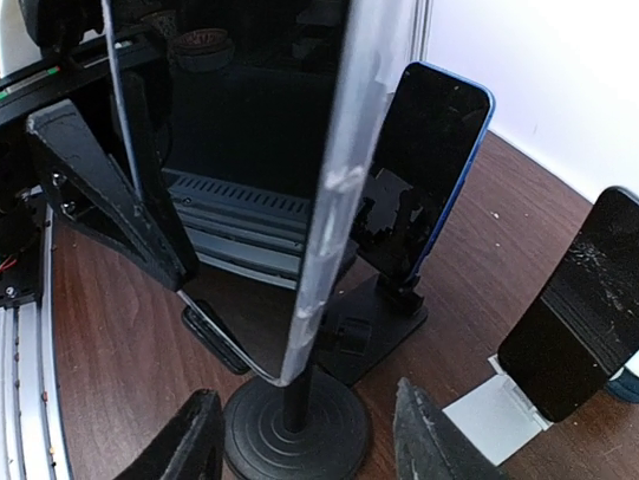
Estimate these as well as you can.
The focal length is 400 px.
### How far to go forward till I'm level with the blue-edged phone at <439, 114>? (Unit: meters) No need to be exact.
About 0.18m.

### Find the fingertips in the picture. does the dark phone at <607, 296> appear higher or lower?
Higher.

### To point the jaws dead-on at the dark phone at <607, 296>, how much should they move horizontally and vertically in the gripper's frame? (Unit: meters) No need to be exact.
Right 0.16m; down 0.03m.

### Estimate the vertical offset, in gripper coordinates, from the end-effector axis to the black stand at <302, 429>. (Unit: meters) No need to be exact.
Down 0.18m.

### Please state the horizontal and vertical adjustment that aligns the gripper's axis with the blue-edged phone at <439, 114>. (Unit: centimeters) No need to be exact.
Right 9cm; up 4cm.

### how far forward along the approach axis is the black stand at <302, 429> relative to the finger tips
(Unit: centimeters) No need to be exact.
About 11cm.

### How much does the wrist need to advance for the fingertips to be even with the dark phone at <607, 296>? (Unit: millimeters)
About 69mm.

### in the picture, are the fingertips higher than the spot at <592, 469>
Yes.

